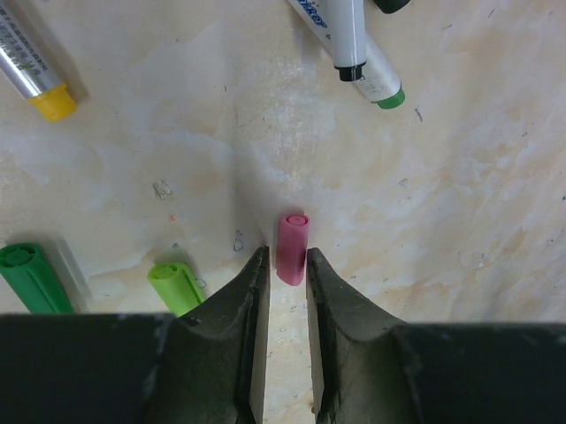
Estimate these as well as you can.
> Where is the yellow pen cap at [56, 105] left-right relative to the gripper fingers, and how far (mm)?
Left: 64 mm.
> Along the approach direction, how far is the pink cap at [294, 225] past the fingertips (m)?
0.005 m.
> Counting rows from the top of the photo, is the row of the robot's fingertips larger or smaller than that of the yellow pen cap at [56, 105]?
Larger.
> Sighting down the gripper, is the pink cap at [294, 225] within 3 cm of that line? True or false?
True.
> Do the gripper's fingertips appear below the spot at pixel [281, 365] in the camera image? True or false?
False.
